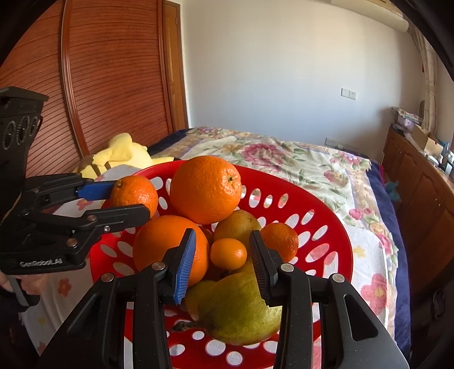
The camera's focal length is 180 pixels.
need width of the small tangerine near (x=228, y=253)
Approximately 3.5 cm
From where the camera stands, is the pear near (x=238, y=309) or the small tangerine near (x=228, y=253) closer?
The pear
